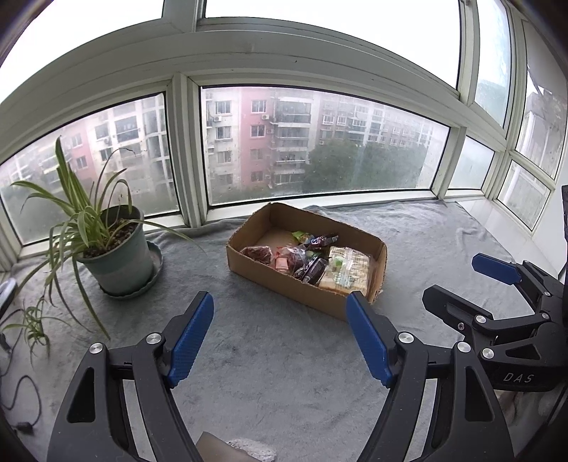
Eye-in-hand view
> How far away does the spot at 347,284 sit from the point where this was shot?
32.7 centimetres
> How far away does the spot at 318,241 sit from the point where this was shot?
38.9 centimetres
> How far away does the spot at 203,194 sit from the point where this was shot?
45.8 centimetres
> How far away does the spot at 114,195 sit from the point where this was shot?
39.2 centimetres
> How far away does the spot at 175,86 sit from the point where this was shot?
27.0 centimetres
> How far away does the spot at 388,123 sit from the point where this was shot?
49.8 centimetres
